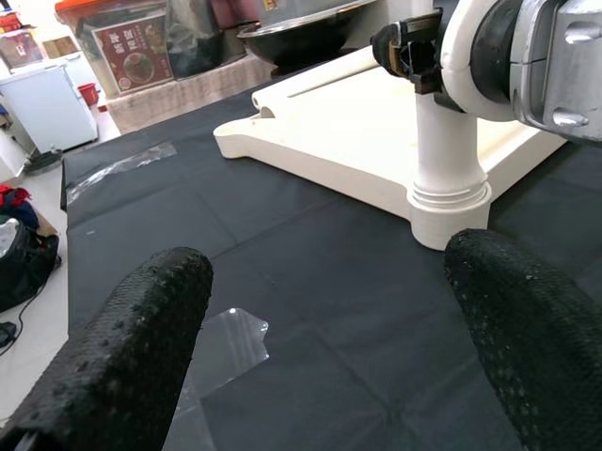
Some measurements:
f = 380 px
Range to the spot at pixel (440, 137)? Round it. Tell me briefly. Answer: Around 24 centimetres.
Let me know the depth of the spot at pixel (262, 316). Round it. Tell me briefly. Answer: It's 27 centimetres away.
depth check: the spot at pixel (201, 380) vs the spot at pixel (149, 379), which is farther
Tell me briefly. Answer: the spot at pixel (201, 380)
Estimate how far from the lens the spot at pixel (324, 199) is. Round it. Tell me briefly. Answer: It's roughly 38 centimetres from the lens.
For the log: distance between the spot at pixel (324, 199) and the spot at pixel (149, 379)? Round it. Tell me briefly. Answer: Around 32 centimetres.
